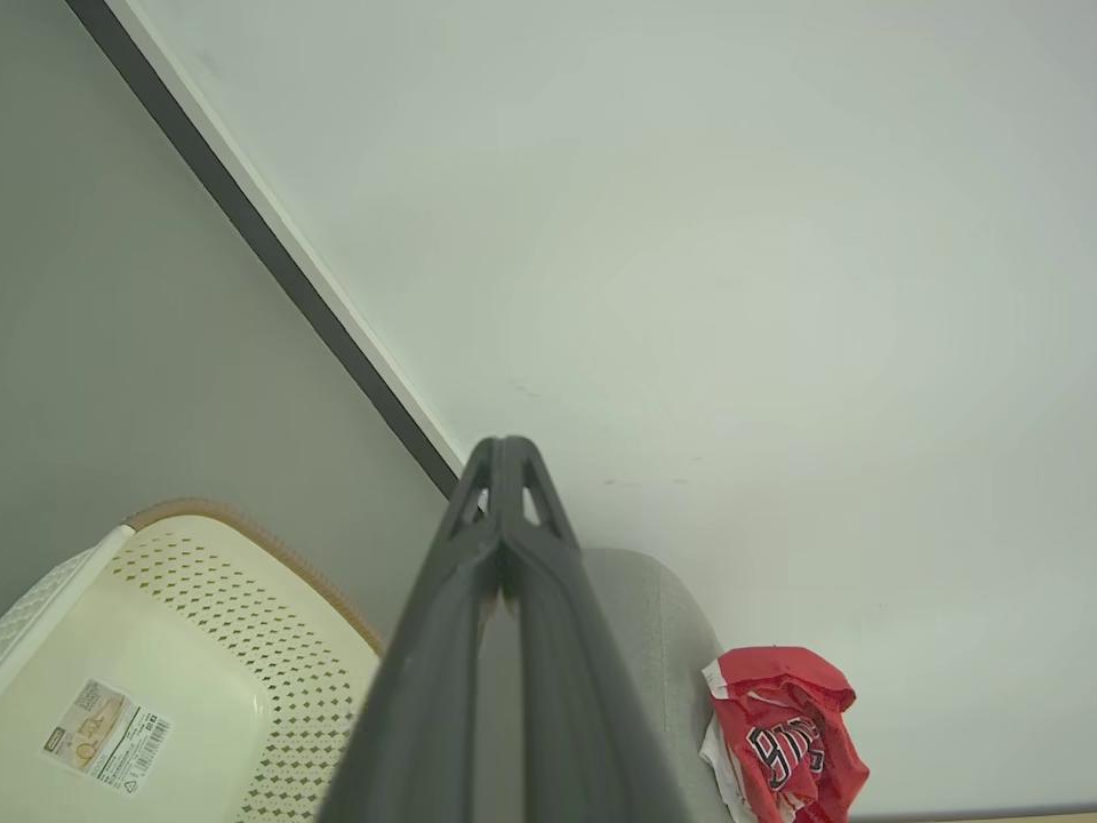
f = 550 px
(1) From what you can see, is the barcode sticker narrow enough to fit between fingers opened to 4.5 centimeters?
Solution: No.
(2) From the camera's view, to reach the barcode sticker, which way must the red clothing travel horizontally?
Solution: left
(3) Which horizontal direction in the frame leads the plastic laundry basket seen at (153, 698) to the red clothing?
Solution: right
